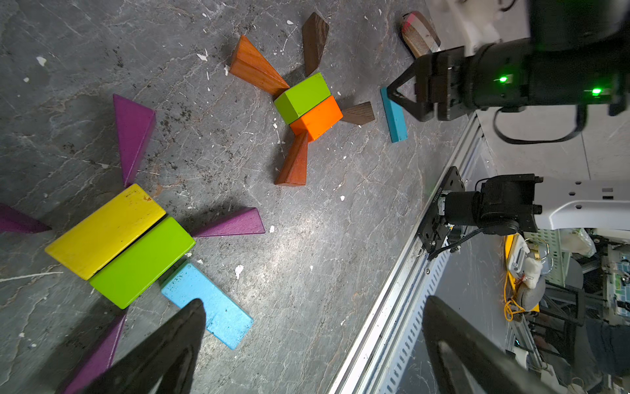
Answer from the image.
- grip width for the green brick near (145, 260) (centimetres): 2.9
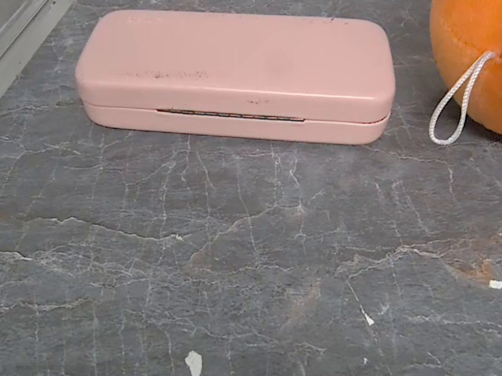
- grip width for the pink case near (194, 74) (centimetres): 6.6
